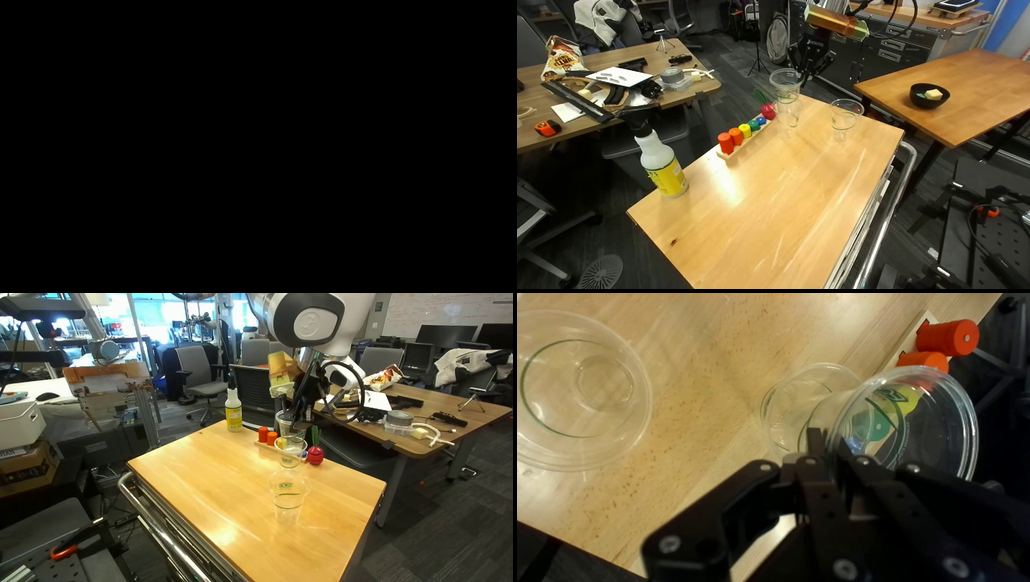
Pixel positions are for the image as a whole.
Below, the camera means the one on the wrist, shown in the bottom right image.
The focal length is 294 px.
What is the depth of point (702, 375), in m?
0.292
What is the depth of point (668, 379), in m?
0.283
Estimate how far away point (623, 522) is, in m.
0.295
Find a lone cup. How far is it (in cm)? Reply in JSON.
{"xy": [583, 391], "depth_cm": 26.5}
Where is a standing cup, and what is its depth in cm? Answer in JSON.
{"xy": [787, 414], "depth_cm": 32.3}
